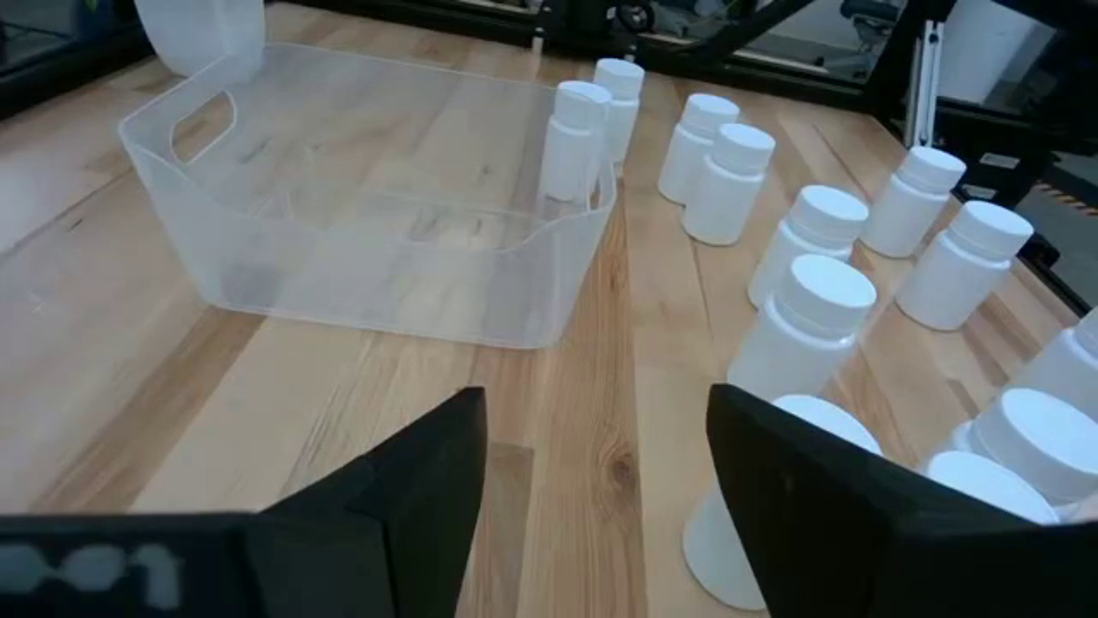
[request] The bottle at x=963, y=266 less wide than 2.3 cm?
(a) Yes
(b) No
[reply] b
